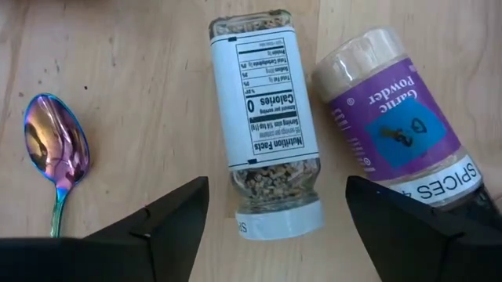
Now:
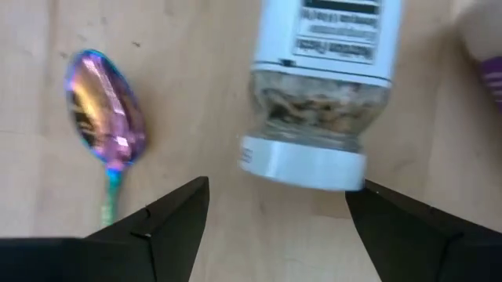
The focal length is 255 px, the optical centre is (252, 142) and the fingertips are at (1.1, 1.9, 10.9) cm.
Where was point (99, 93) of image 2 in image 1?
[50, 126]
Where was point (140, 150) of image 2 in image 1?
[85, 171]
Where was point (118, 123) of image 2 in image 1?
[67, 150]
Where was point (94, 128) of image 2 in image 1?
[45, 153]
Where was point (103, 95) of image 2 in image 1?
[54, 128]
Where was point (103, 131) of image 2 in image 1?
[54, 156]
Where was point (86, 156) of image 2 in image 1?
[37, 177]
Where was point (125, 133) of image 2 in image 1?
[72, 158]
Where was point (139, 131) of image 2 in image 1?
[84, 156]
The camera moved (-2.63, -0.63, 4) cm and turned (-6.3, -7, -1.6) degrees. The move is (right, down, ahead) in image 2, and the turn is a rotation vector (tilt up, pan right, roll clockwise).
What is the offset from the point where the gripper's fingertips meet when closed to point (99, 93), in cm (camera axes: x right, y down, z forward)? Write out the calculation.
In image 1: (50, 126)
Lens distortion: small
With the camera's turn undone = (50, 126) rotated by (6.3, 7, 1.6) degrees = (95, 95)
Disparity in x = 95 − 99 = -4 px, too small to triangulate
Depth ≈ 10.6 cm
Right of the camera = (x − centre x) × depth ÷ focal length = (99 − 252) × 10.6 ÷ 255 = -6.4 cm
Down from the camera = (y − centre y) × depth ÷ focal length = (93 − 142) × 10.6 ÷ 255 = -2.0 cm
Offset = (right, down, depth) − fingertips = (-6.4, -2.0, 10.6) − (1.1, 1.9, 10.9) = (-7.5, -3.9, -0.3) cm
Would the fingertips close on that exact spot? no
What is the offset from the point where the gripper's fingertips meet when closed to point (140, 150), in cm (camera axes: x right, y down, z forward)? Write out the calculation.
In image 1: (85, 171)
Lens distortion: small, but the parallax is too slight for a reliable depth
Depth ≈ 11.7 cm
Right of the camera = (x − centre x) × depth ÷ focal length = (140 − 252) × 11.7 ÷ 255 = -5.1 cm
Down from the camera = (y − centre y) × depth ÷ focal length = (150 − 142) × 11.7 ÷ 255 = 0.4 cm
Offset = (right, down, depth) − fingertips = (-5.1, 0.4, 11.7) − (1.1, 1.9, 10.9) = (-6.2, -1.5, 0.8) cm
Would the fingertips close on that exact spot? no
